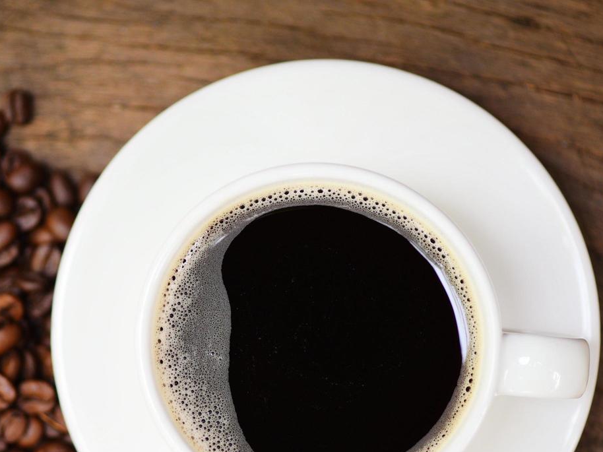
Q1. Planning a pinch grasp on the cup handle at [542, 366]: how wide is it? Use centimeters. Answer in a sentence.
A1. The cup handle at [542, 366] has a width of 1.4 cm.

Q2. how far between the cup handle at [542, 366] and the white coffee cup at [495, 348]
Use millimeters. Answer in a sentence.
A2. The estimated distance from the white coffee cup at [495, 348] to the cup handle at [542, 366] is 12 mm.

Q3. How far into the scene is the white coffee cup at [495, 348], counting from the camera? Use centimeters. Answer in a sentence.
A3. Relative to the camera, the white coffee cup at [495, 348] sits at a depth of 25.1 cm.

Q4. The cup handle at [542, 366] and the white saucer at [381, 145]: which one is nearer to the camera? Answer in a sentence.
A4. Checking the cup handle at [542, 366] against the white saucer at [381, 145], the one with less depth is the cup handle.

